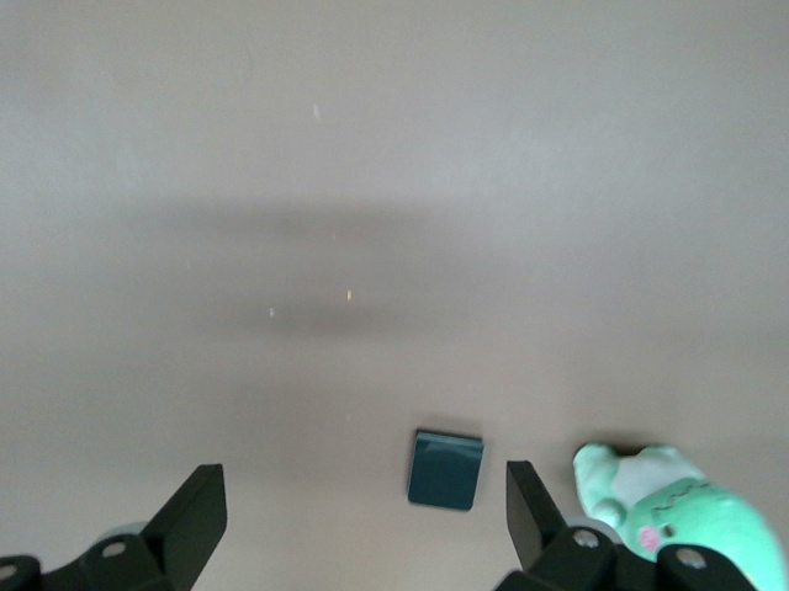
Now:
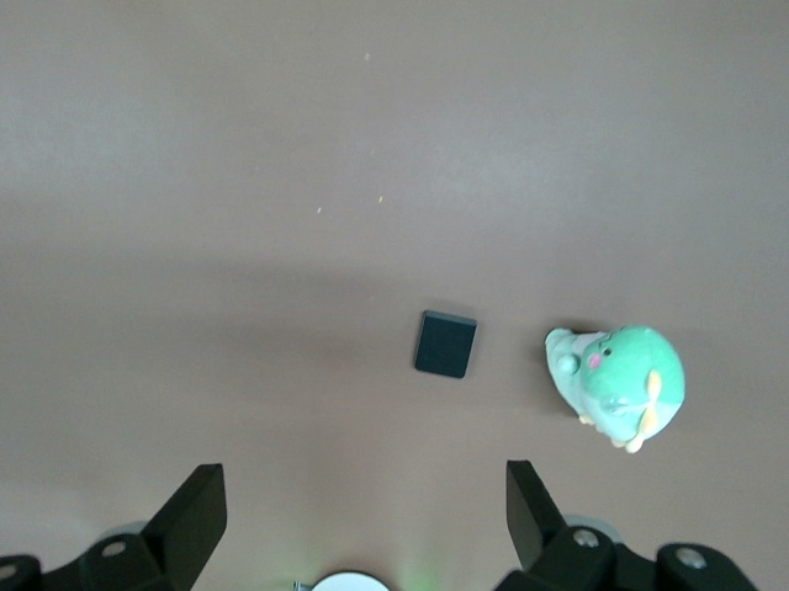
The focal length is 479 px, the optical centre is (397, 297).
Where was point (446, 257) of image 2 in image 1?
[440, 363]
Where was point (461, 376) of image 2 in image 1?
[468, 508]
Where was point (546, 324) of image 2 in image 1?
[574, 438]
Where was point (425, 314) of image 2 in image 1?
[418, 435]
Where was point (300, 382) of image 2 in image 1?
[268, 517]
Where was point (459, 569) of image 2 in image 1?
out of view
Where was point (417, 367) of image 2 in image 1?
[412, 499]
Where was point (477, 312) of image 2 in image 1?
[484, 426]
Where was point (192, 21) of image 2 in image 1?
[81, 79]
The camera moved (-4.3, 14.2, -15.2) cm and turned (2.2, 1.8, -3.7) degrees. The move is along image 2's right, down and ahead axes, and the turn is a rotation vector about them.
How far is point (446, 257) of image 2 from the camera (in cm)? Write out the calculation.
Match in image 1: (440, 363)
Lens distortion: small
With the camera's turn undone = (440, 363) rotated by (-2.2, -1.8, 3.7) degrees = (420, 384)
Disparity in y = 384 - 257 = 127 px
Pixels from centre = 384 - 297 = 87 px
Depth = (focal length * move down - pixels from centre * move ahead) / disparity = (479 * 14.2 - 87 * (-15.2)) / 127 = (6801.8 - (-1322.4)) / 127 = 8124.2 / 127 = 64.0 cm
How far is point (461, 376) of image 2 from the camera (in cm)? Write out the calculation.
Match in image 1: (468, 508)
Lens distortion: small
With the camera's turn undone = (468, 508) rotated by (-2.2, -1.8, 3.7) degrees = (439, 533)
Disparity in y = 533 - 376 = 157 px
Pixels from centre = 533 - 297 = 236 px
Depth = (focal length * move down - pixels from centre * move ahead) / disparity = (479 * 14.2 - 236 * (-15.2)) / 157 = (6801.8 - (-3587.2)) / 157 = 10389 / 157 = 66.2 cm
